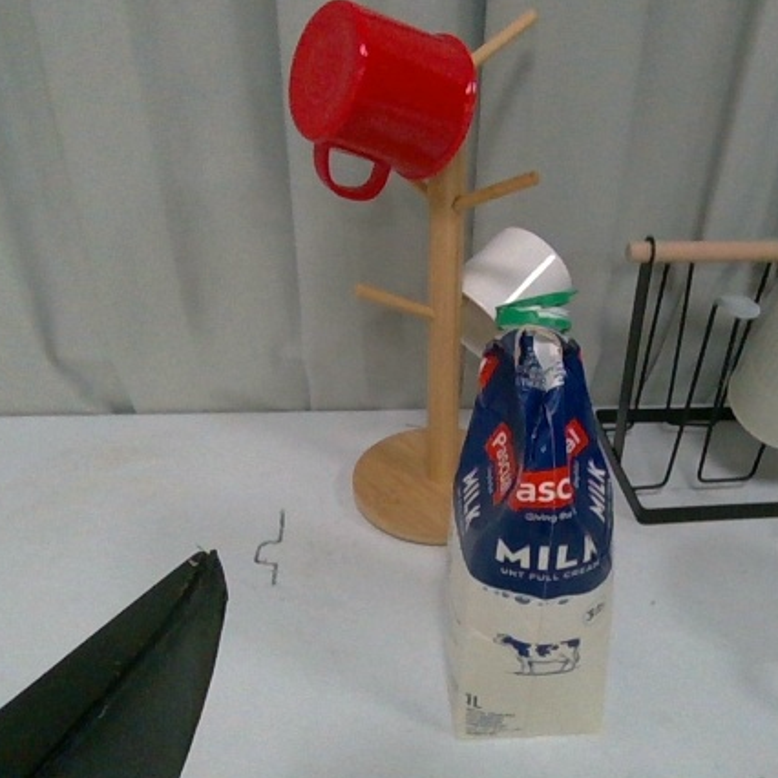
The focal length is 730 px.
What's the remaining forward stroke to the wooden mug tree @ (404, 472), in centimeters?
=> 35.3cm
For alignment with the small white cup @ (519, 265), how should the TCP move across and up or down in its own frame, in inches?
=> Right: 1.6in, down: 3.4in
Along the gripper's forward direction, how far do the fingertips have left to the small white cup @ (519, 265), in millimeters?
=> 370mm
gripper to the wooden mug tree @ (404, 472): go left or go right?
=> Left
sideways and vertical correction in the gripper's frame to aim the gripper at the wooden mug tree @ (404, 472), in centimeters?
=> Left: 3.6cm, down: 23.4cm
